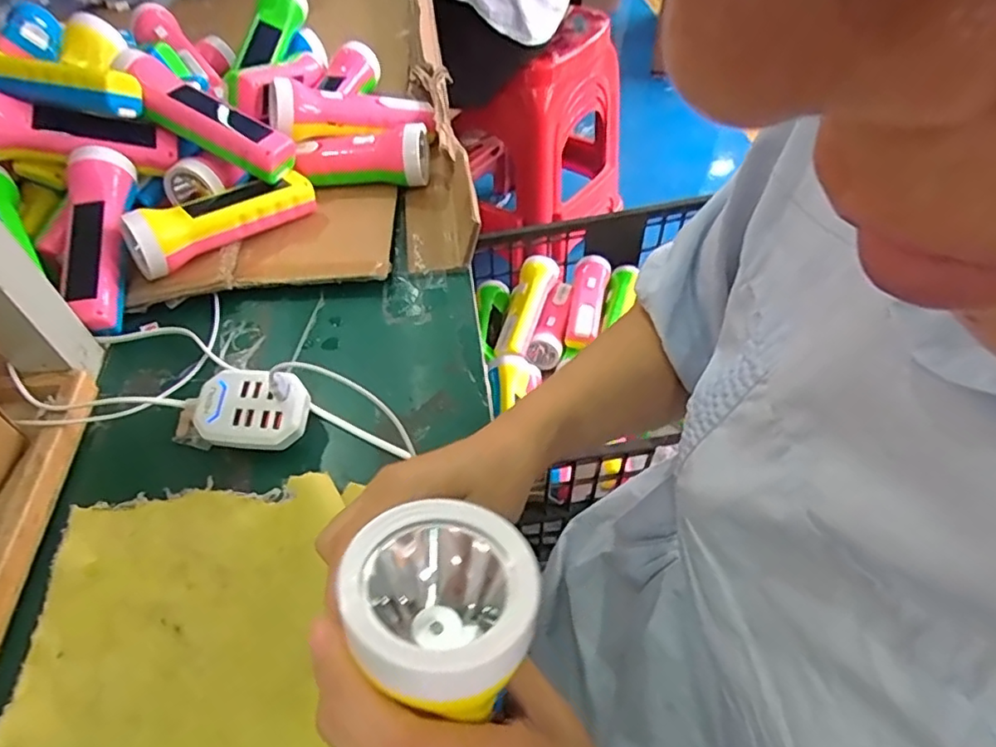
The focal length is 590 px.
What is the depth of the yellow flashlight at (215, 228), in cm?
51.0
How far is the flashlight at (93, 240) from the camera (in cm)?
49.0
